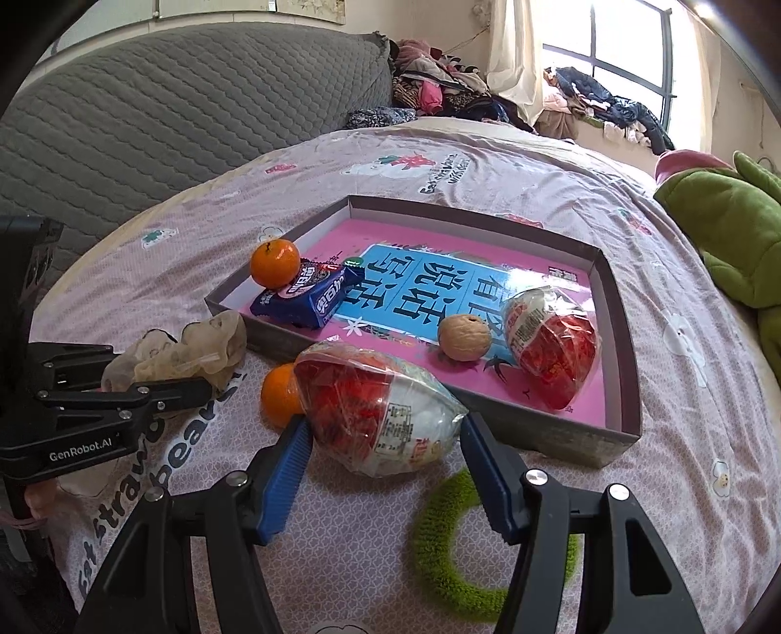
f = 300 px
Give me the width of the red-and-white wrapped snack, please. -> Around 67 mm
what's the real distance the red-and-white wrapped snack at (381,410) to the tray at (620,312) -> Around 204 mm
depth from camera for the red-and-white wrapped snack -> Around 104 mm
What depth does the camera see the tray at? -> Around 180 mm
